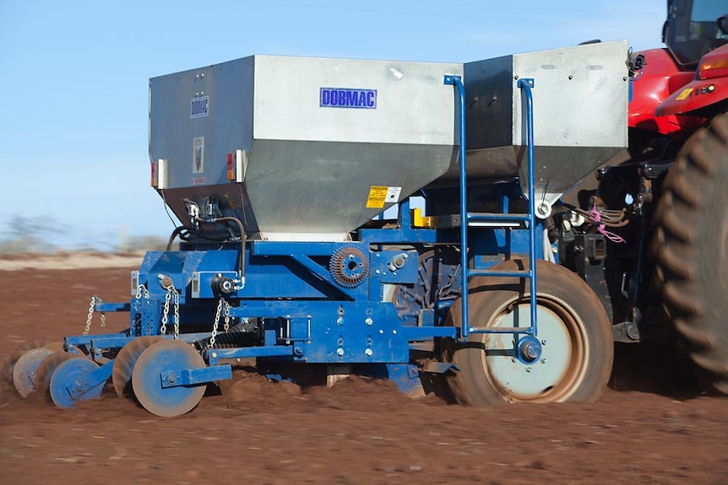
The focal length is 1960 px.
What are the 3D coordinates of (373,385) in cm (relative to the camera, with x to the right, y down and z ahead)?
(7, 97, 1331)

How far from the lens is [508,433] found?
33.8ft

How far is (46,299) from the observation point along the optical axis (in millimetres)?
23469

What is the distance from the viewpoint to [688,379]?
14.9 metres

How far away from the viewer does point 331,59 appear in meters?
12.7

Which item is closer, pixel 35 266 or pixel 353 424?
pixel 353 424

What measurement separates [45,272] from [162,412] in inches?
656

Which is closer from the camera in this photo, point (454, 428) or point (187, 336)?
point (454, 428)

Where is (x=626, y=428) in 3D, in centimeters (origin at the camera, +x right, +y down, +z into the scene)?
(141, 100, 1054)

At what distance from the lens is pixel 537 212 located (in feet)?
45.0

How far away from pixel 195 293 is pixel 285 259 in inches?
28.6

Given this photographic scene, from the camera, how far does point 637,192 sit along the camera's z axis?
1455 cm

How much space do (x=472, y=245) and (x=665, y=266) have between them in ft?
5.80

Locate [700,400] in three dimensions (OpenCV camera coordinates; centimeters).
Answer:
(219, 103, 1271)

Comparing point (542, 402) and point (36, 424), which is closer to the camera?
point (36, 424)

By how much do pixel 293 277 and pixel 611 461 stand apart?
4466mm

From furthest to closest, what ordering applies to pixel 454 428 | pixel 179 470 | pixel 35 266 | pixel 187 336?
1. pixel 35 266
2. pixel 187 336
3. pixel 454 428
4. pixel 179 470

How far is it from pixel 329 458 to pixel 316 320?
360 cm

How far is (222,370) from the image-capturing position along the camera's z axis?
12.1 metres

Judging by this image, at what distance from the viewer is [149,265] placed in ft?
45.9

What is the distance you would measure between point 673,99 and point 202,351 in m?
3.81

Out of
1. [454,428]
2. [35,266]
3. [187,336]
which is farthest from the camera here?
[35,266]

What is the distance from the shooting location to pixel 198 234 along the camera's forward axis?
14.4m
